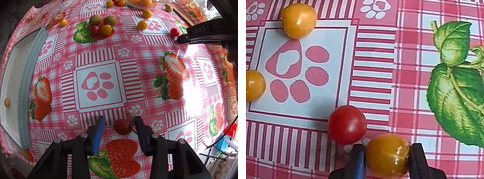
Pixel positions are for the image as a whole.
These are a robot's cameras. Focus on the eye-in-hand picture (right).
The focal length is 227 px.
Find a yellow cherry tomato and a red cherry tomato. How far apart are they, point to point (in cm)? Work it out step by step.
Yellow cherry tomato: pixel (388, 156), depth ≈ 10.9 cm
Red cherry tomato: pixel (347, 125), depth ≈ 11.9 cm
Offset in the image plane ≈ 2.6 cm
Depth offset = 11.9 - 10.9 = 1.0 cm
Straight-line distance = √(offset in the image plane² + depth offset²) = √(2.6² + 1.0²) = 2.8 cm
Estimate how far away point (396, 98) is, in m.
0.136
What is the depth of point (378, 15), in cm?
14.7
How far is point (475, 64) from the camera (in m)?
0.139
